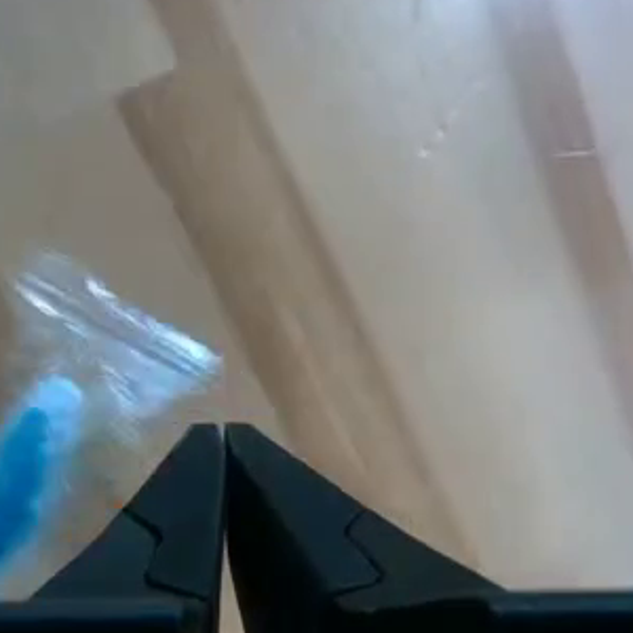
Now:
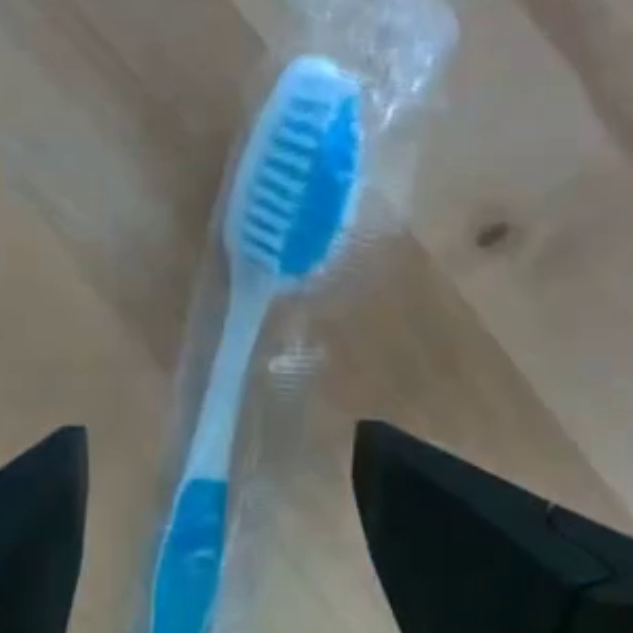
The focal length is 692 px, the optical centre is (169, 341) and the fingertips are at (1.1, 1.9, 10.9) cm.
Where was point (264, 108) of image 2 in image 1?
[6, 420]
